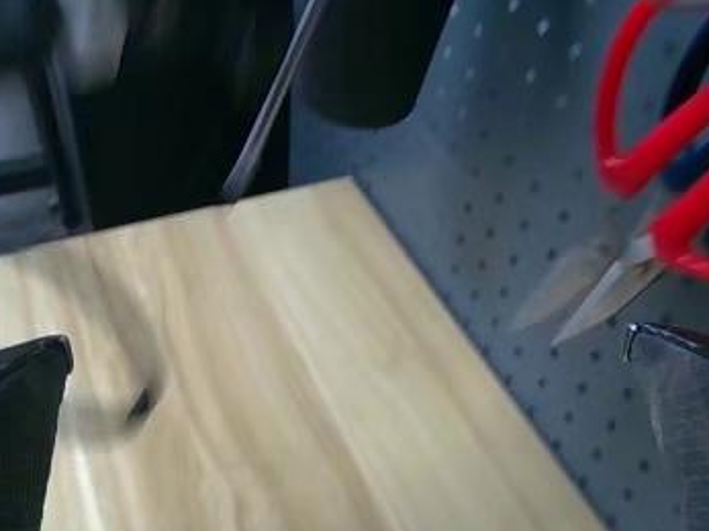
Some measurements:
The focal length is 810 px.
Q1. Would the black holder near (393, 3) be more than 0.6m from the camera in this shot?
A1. no

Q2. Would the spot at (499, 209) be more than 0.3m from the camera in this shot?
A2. yes

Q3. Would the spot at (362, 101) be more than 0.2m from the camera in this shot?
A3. yes

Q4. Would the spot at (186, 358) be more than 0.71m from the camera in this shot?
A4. no

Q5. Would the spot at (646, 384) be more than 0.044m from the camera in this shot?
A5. yes

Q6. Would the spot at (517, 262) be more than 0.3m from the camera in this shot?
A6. yes

